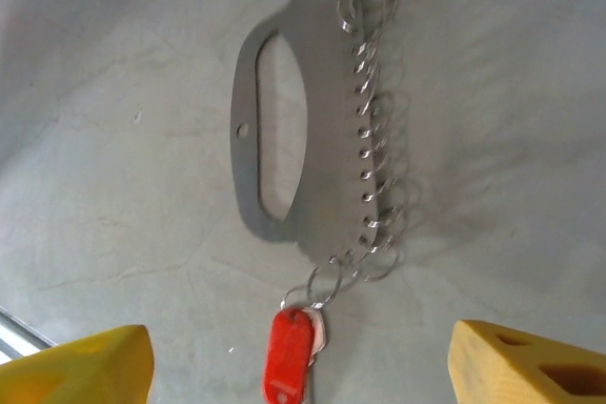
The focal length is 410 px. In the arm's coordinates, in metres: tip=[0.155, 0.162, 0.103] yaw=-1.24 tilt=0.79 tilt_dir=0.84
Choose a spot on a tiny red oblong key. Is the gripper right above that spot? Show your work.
Tiny red oblong key: pixel (291, 336)
Spot straight below the gripper: (397, 313)
Offset right in the image ≈ -0.049 m
Offset up in the image ≈ -0.011 m
Image right, in the arm's axes = (cos(yaw), sin(yaw)) = (cos(-1.24), sin(-1.24)) = (0.325, -0.946)
Image up, in the arm's axes = (-sin(yaw), cos(yaw)) = (0.946, 0.325)
Move = offset right × image right + offset up × image up = -0.049 × (0.325, -0.946) + (-0.011) × (0.946, 0.325) = (-0.026, 0.043) m
Target = tip + move = (0.155, 0.162) + (-0.026, 0.043) = (0.129, 0.205) m
Distance to move = √((-0.026)² + 0.043²) = 0.050 m
Lined up (within 0.02 m)? 0.050 ≥ 0.02, so no
